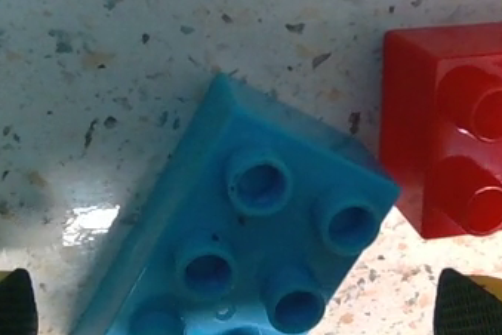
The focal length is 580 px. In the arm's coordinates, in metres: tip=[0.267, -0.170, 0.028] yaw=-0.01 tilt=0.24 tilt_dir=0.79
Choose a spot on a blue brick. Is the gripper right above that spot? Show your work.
Blue brick: pixel (228, 291)
Spot straight below the gripper: (235, 301)
Gap right in the image ~ -0.001 m
Gap up in the image ~ 0.005 m
Image right, in the arm's axes = (cos(yaw), sin(yaw)) = (cos(-0.01), sin(-0.01)) = (1.000, -0.010)
Image up, in the arm's axes = (-sin(yaw), cos(yaw)) = (0.010, 1.000)
Move = gap right * image right + gap up * image up = -0.001 * (1.000, -0.010) + 0.005 * (0.010, 1.000) = (-0.001, 0.005) m
New position = tip + move = (0.267, -0.170) + (-0.001, 0.005) = (0.266, -0.165) m
Length of the move = sqrt((-0.001)**2 + 0.005**2) = 0.005 m
Lined up (within 0.02 m)? 0.005 < 0.02, so yes
